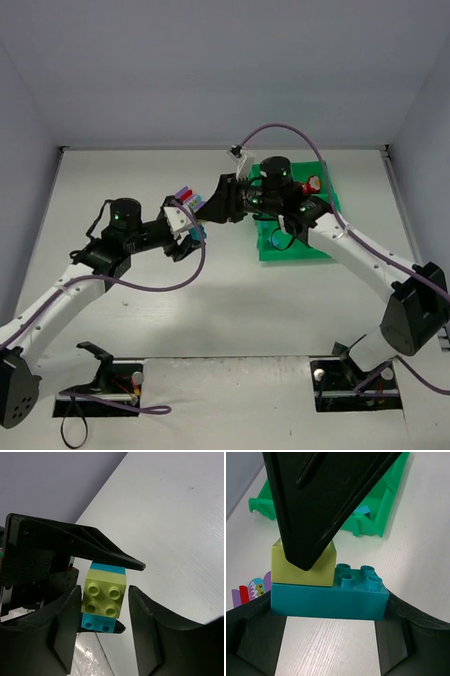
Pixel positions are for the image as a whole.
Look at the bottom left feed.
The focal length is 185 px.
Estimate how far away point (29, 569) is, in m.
0.166
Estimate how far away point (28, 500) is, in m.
0.611
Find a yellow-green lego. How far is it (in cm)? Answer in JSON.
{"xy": [103, 594], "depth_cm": 14.4}
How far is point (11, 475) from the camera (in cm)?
54.3
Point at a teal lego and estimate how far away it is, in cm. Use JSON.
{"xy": [106, 569], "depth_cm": 16.2}
